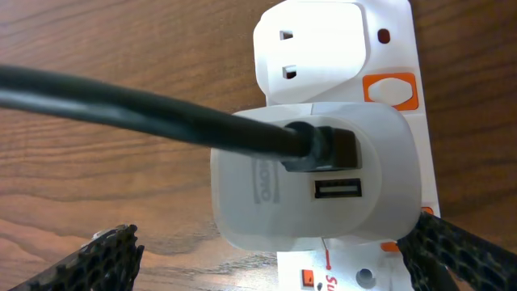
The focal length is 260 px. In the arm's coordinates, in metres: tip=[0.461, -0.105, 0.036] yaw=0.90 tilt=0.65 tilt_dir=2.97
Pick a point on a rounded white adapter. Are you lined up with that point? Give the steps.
Rounded white adapter: pixel (280, 208)
Where the gripper would land if lowered vertically: (255, 240)
Gap right in the picture ≈ 0.013 m
Gap up in the picture ≈ 0.013 m
Picture right, in the arm's axes = (cos(yaw), sin(yaw)) = (cos(0.90), sin(0.90)) = (0.622, 0.783)
Picture up, in the arm's axes = (-sin(yaw), cos(yaw)) = (-0.783, 0.622)
Move = gap right * picture right + gap up * picture up = 0.013 * (0.622, 0.783) + 0.013 * (-0.783, 0.622) = (-0.002, 0.018) m
New position = tip + move = (0.461, -0.105) + (-0.002, 0.018) = (0.459, -0.087) m
Distance to move = sqrt((-0.002)^2 + 0.018^2) = 0.018 m
Lined up (within 0.02 m)? 0.018 < 0.02, so yes
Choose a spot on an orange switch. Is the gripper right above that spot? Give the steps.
Orange switch: pixel (308, 274)
Where the gripper would land if lowered vertically: (255, 240)
Gap right in the picture ≈ 0.014 m
Gap up in the picture ≈ -0.018 m
Picture right, in the arm's axes = (cos(yaw), sin(yaw)) = (cos(0.90), sin(0.90)) = (0.622, 0.783)
Picture up, in the arm's axes = (-sin(yaw), cos(yaw)) = (-0.783, 0.622)
Move = gap right * picture right + gap up * picture up = 0.014 * (0.622, 0.783) + (-0.018) * (-0.783, 0.622) = (0.023, 0.000) m
New position = tip + move = (0.461, -0.105) + (0.023, 0.000) = (0.484, -0.105) m
Distance to move = sqrt(0.023^2 + 0.000^2) = 0.023 m
Lined up (within 0.02 m)? 0.023 >= 0.02, so no
